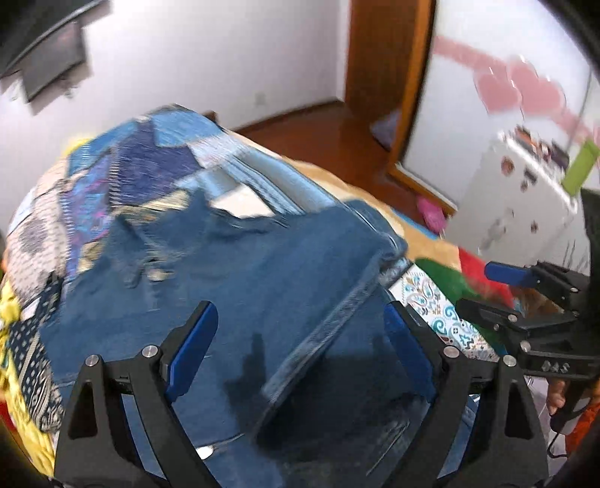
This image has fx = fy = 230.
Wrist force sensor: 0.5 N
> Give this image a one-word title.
Denim
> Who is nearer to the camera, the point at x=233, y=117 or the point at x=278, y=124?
the point at x=233, y=117
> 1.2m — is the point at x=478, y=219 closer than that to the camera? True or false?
true
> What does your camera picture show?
Gripper jaws with blue pads are held over a blue denim garment spread on a patchwork cover, with another gripper at the right and a room with pink heart decorations behind.
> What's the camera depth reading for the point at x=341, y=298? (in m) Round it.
0.21m
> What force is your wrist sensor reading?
The wrist force sensor reads 0.5 N.
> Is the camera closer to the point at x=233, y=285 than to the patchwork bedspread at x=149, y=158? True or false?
true
